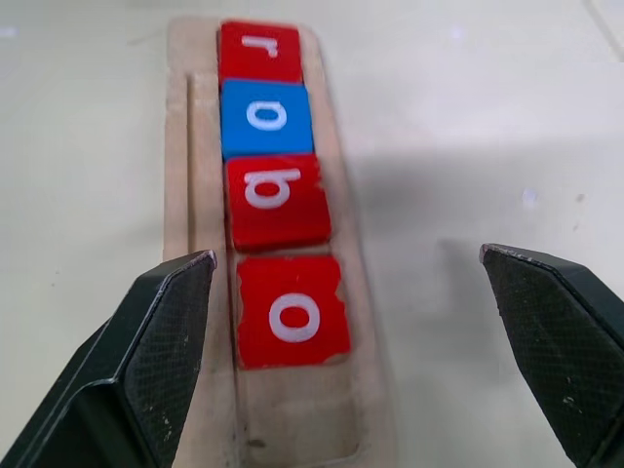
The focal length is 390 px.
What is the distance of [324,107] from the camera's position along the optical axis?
5.61 inches

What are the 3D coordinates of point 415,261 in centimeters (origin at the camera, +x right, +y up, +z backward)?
(3.4, -0.9, -12.2)

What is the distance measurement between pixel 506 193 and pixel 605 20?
130mm

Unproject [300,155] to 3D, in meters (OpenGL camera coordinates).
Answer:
(-0.002, 0.026, -0.128)

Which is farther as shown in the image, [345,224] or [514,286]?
[345,224]

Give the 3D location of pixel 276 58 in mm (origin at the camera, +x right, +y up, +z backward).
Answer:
(-12, 66, -144)

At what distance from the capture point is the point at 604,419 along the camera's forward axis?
63 millimetres

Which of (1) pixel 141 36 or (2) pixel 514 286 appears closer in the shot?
(2) pixel 514 286

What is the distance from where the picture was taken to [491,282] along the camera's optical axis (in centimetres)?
10.0

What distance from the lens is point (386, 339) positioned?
11.1 cm

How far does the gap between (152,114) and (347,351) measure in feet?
0.33

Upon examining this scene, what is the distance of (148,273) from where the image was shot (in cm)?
7.7

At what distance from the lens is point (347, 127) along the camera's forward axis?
14.0 cm

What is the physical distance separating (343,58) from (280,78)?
0.03 m

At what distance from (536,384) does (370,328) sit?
0.04m

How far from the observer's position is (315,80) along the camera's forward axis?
0.15 m

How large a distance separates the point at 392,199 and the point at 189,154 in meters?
0.07

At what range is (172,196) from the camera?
4.66 inches

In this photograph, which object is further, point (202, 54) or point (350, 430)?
point (202, 54)

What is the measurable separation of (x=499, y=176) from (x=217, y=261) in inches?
4.22

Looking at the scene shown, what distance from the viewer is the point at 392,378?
0.11m
